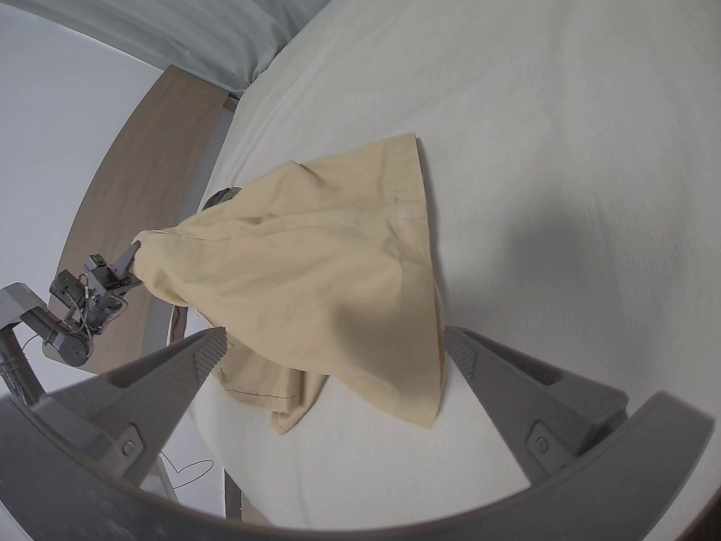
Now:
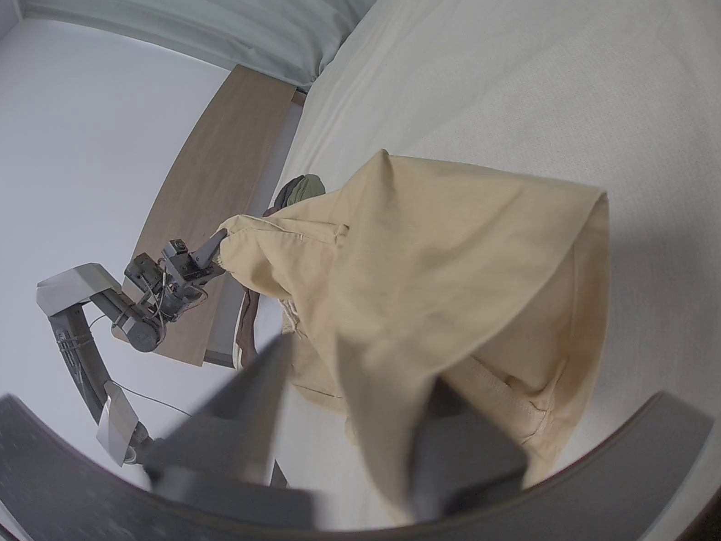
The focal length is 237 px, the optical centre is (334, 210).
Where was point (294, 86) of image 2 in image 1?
[226, 91]
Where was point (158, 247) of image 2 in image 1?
[79, 262]
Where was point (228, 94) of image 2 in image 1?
[158, 96]
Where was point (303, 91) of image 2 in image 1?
[235, 97]
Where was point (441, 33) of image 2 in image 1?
[359, 67]
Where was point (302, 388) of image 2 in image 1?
[233, 392]
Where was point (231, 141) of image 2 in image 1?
[158, 146]
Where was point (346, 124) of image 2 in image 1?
[270, 142]
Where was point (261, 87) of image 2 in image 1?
[192, 91]
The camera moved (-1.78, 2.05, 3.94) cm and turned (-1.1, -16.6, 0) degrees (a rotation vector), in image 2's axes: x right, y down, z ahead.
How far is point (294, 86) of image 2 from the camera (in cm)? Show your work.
Match in image 1: (226, 91)
Lens distortion: too large to triangulate
Estimated depth ~ 131.1 cm
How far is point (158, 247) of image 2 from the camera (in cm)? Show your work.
Match in image 1: (79, 262)
Lens distortion: too large to triangulate
Estimated depth ~ 80.7 cm
